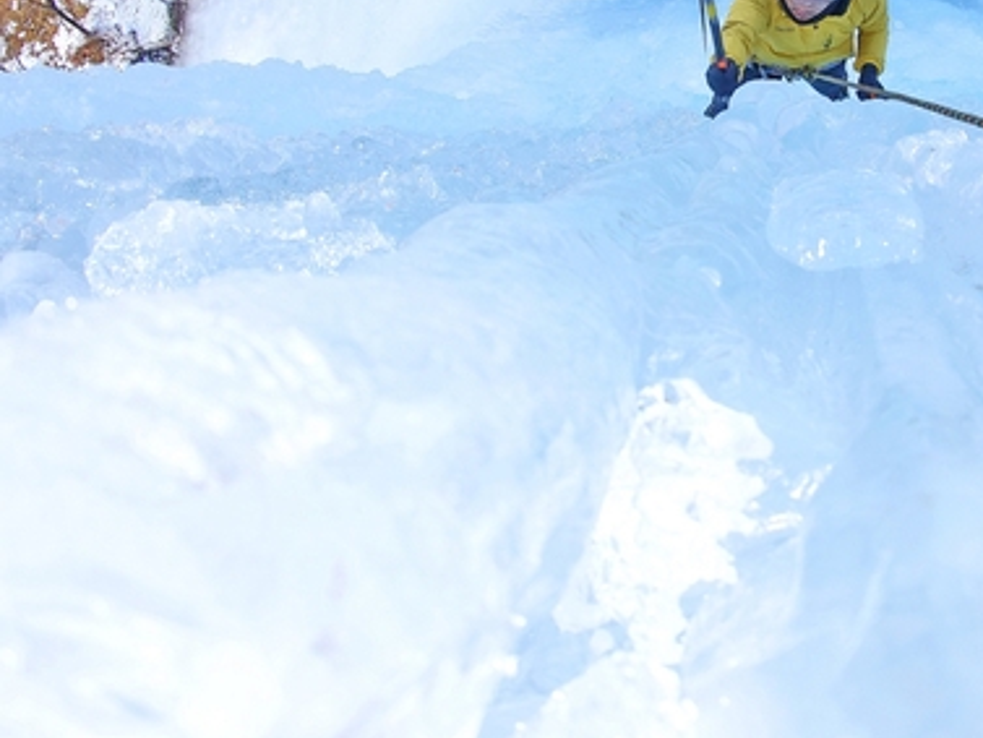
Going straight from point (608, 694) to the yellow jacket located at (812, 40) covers 295 centimeters.
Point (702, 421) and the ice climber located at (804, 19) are 232 centimeters apart.
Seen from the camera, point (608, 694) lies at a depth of 257 centimeters.
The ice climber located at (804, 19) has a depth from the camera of 473 centimeters.
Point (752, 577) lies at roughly 265 centimeters from the camera.
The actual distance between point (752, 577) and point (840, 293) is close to 80 centimeters.
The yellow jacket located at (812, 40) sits 487 centimeters from the camera.
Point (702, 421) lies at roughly 284 centimeters from the camera.
